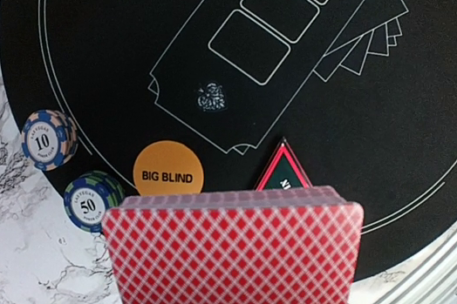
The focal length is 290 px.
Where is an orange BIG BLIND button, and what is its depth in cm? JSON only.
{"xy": [167, 177], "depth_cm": 19.6}
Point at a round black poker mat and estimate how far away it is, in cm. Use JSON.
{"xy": [125, 37], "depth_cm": 17.7}
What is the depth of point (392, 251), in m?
0.218
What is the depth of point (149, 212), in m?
0.064
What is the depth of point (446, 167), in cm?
20.3
